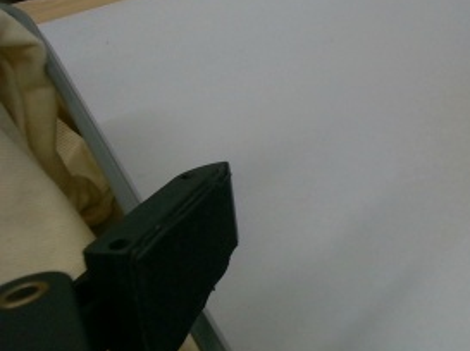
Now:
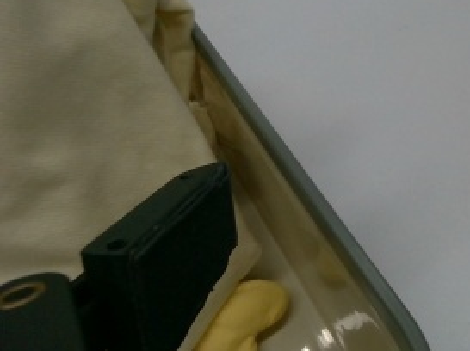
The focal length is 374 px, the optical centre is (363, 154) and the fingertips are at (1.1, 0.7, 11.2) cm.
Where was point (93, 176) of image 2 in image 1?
out of view
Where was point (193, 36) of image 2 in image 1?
[47, 71]
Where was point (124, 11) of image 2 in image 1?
out of view
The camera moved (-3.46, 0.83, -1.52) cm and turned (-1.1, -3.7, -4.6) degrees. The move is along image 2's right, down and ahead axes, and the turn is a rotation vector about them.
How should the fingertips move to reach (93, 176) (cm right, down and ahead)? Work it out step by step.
Same point in image 1: out of view, so can't triangulate
Depth ~ 12.0 cm
Right of the camera = (x - centre x) * depth / focal length = (93 - 363) * 12.0 / 374 = -8.7 cm
Down from the camera = (y - centre y) * depth / focal length = (176 - 154) * 12.0 / 374 = 0.7 cm
From the fingertips = (right, down, depth) - fingertips = (-8.7, 0.7, 12.0) - (1.1, 0.7, 11.2) = (-9.8, 0.0, 0.8) cm
Between the fingers? no
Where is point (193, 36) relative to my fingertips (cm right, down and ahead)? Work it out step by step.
Same point in image 1: (47, 71)
Lens distortion: small
Without the rotation = (47, 71) rotated by (1.1, 3.7, 4.6) degrees = (92, 45)
Disparity in x = 92 - 193 = -101 px
Pixels from centre = 92 - 363 = -271 px
Depth = (focal length * move right - pixels from centre * move ahead) / disparity = (374 * (-3.46) - (-271) * (-1.52)) / (-101) = (-1294.04 - 411.92) / (-101) = -1705.96 / (-101) = 16.9 cm
Right of the camera = (x - centre x) * depth / focal length = (193 - 363) * 16.9 / 374 = -7.7 cm
Down from the camera = (y - centre y) * depth / focal length = (36 - 154) * 16.9 / 374 = -5.3 cm
From the fingertips = (right, down, depth) - fingertips = (-7.7, -5.3, 16.9) - (1.1, 0.7, 11.2) = (-8.8, -6.0, 5.7) cm
Between the fingers? no
